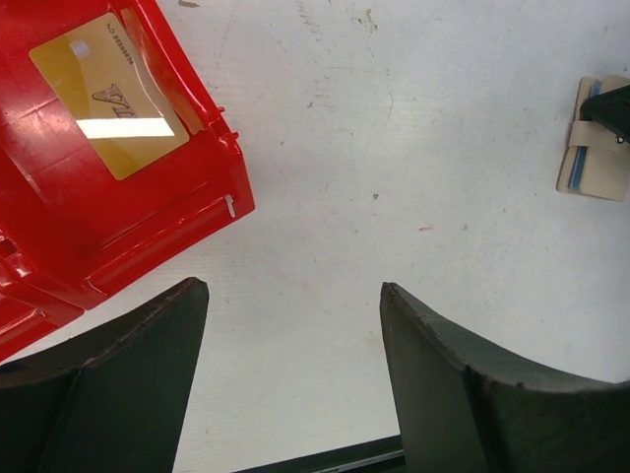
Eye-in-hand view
To move the red tray located at 31,226 toward the frame edge it is already nearest, should the wrist yaw right or left?
1: left 2: right
2
If the hand sits mid-frame, which side of it, left or right, has less room to spare because of the gold card located at 89,63?
1: left 2: right
1
